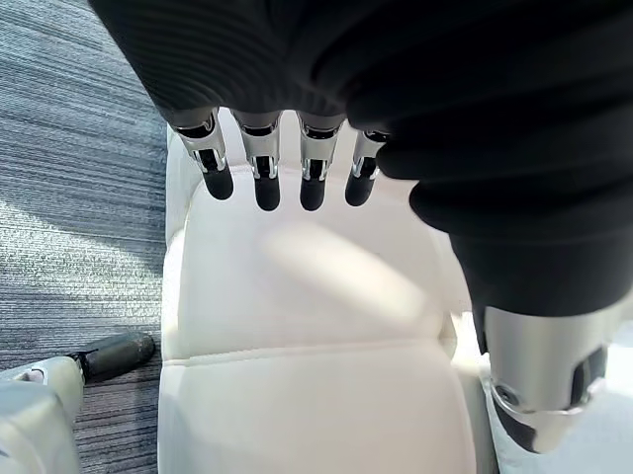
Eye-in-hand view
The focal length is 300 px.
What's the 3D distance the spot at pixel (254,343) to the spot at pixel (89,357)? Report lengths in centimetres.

33.9 cm

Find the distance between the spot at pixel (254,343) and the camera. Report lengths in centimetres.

32.7 cm

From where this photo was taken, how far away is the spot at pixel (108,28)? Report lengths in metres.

0.061 m

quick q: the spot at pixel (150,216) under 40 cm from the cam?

nope

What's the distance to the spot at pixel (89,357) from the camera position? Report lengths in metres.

0.475 m

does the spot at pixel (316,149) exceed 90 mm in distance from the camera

yep

